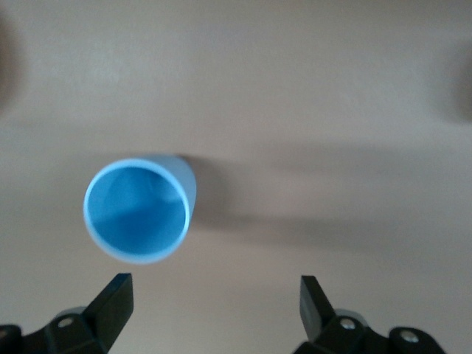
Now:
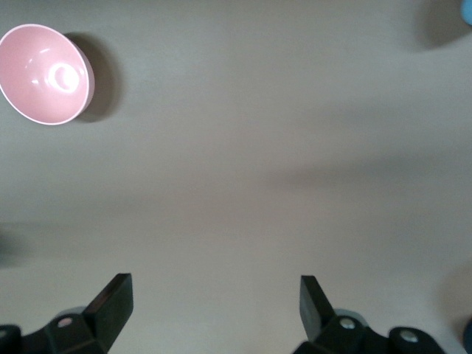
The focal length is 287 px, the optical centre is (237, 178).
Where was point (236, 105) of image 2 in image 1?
[186, 144]
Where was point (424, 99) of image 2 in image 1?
[450, 188]
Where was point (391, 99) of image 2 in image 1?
[406, 179]
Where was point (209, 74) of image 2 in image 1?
[154, 91]
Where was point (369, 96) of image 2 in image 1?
[378, 169]
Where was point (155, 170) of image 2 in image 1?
[50, 213]
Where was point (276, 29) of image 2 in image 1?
[264, 47]
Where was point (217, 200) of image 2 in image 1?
[137, 273]
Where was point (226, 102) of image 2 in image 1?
[172, 137]
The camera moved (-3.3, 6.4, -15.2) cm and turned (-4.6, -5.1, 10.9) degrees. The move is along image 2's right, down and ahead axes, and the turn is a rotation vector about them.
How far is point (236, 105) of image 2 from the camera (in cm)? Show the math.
Same point in image 1: (186, 144)
Lens distortion: small
With the camera's turn undone = (186, 144) rotated by (4.6, 5.1, -10.9) degrees = (204, 129)
Parallax in x = 204 − 236 = -32 px
Pixels from centre = 204 − 237 = -33 px
Depth = (focal length × move right − pixels from centre × move ahead) / parallax = (287 × (-3.3) − (-33) × (-15.2)) / (-32) = (-947.1 − 501.6) / (-32) = -1448.7 / (-32) = 45.3 cm
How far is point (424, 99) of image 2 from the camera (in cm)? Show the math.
Same point in image 1: (450, 188)
Lens distortion: small
With the camera's turn undone = (450, 188) rotated by (4.6, 5.1, -10.9) degrees = (490, 119)
Parallax in x = 490 − 424 = 66 px
Pixels from centre = 490 − 237 = 253 px
Depth = (focal length × move right − pixels from centre × move ahead) / parallax = (287 × (-3.3) − 253 × (-15.2)) / 66 = (-947.1 − (-3845.6)) / 66 = 2898.5 / 66 = 43.9 cm
